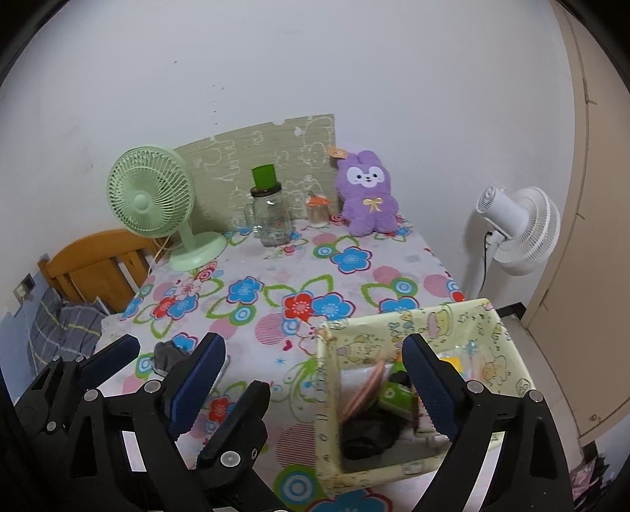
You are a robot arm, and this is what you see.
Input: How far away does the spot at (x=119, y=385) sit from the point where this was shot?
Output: 28.2 cm
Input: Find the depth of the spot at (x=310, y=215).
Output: 60.3 cm
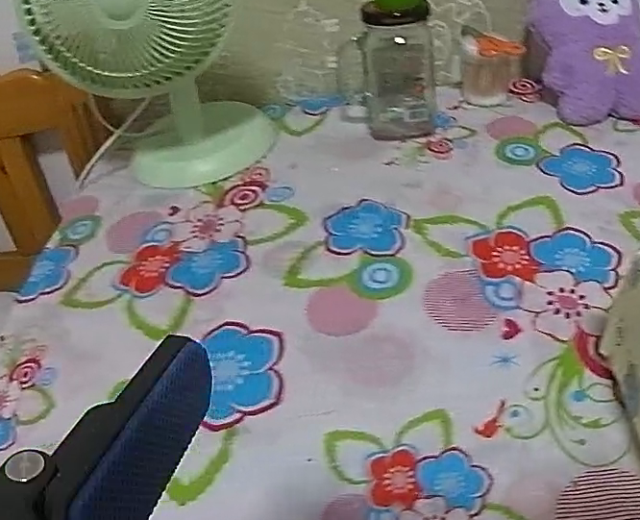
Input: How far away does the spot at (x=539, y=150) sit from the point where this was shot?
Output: 56.0 cm
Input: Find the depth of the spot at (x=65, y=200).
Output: 82.1 cm
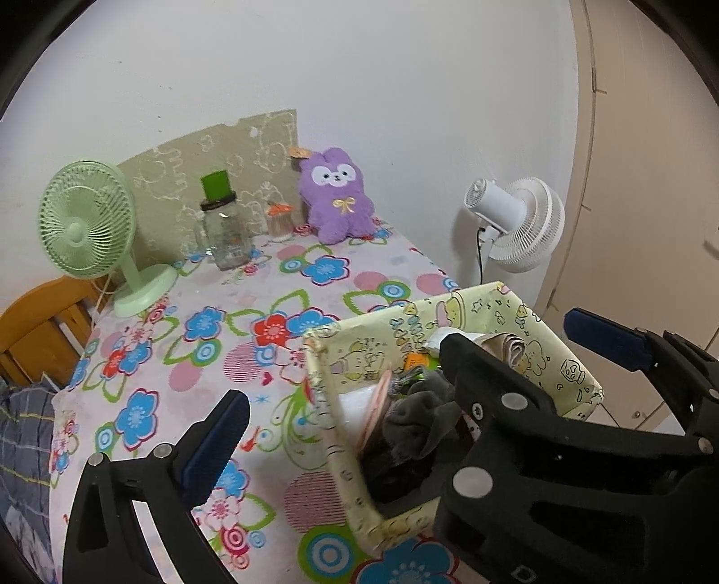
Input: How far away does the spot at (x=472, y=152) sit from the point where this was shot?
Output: 66.2 cm
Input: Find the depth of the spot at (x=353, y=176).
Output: 52.0 cm
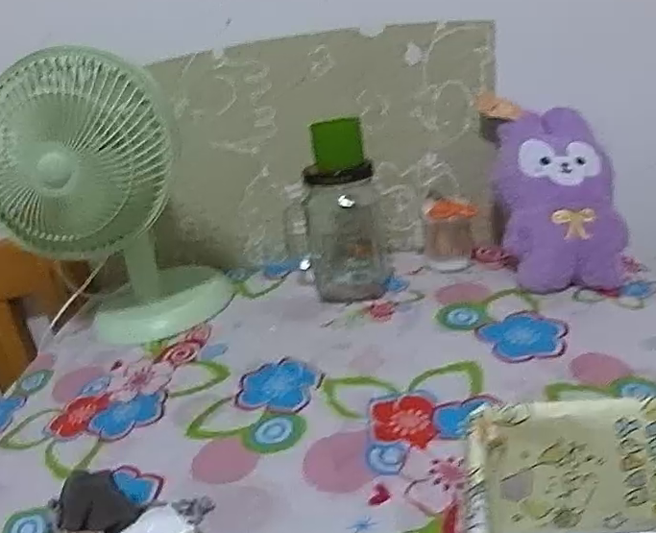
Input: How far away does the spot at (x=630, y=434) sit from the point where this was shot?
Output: 24.3 cm
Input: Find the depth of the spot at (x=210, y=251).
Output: 77.0 cm
